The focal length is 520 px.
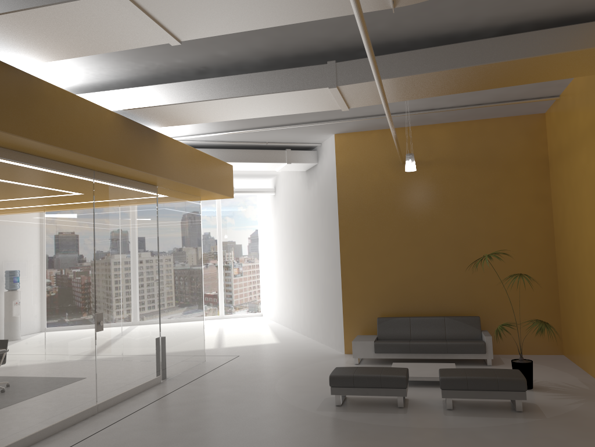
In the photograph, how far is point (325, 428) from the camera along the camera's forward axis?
590 centimetres

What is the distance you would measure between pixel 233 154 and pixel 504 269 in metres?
6.02

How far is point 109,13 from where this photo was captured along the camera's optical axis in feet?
14.5

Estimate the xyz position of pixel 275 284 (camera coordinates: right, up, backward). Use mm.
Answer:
(-681, -1896, -16093)

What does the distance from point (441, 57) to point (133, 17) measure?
3.43 m

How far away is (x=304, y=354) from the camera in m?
10.5

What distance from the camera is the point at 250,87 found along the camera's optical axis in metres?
6.52

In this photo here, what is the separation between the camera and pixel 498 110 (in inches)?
370

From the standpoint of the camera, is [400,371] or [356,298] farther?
[356,298]

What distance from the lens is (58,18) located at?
14.7 feet

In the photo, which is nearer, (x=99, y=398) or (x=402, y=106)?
(x=99, y=398)

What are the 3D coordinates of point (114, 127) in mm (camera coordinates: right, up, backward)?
(-2414, 1263, -6807)

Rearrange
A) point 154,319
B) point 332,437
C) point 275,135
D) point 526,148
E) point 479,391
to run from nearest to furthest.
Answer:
point 332,437, point 479,391, point 154,319, point 526,148, point 275,135

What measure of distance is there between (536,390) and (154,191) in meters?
6.58

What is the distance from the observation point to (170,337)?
8.94m

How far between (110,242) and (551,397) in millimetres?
6387

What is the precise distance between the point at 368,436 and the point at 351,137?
649cm

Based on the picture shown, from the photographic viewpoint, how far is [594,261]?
737 cm

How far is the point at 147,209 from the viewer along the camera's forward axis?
8.45 m

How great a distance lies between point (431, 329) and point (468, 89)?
185 inches

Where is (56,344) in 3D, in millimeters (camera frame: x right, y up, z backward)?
(-2917, -1460, -6242)

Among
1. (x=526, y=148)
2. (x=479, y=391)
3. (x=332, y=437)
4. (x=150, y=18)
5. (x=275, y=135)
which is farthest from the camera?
(x=275, y=135)

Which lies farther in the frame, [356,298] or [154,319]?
[356,298]
